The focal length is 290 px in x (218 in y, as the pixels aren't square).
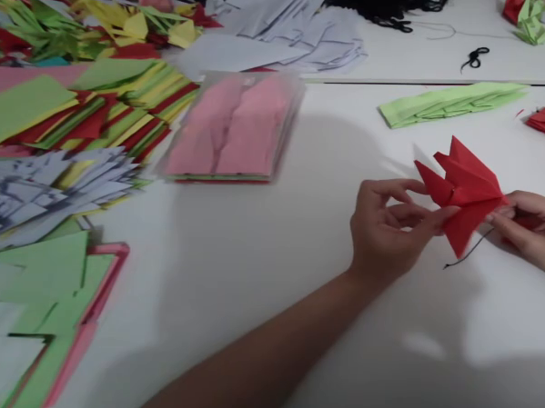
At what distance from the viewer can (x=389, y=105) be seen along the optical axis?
15.43 inches

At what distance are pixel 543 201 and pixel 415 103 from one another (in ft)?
0.896

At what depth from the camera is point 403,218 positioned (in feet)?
0.810

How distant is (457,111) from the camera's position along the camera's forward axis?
1.127 ft

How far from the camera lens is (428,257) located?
0.282 metres

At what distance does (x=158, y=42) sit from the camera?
0.630m

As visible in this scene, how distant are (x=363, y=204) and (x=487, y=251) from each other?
0.548ft

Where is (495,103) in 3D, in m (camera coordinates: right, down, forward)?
(0.302, -0.196, 0.325)

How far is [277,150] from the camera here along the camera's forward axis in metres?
0.408

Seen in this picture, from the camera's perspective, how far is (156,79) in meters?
0.550

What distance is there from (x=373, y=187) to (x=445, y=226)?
2.88 inches

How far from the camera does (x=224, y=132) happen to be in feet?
1.426

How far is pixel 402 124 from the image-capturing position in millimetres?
370

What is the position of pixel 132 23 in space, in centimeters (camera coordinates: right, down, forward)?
(-21.3, -40.0, 61.2)

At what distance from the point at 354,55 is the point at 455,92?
212 mm

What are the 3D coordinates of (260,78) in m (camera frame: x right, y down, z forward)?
(-0.017, -0.244, 0.465)
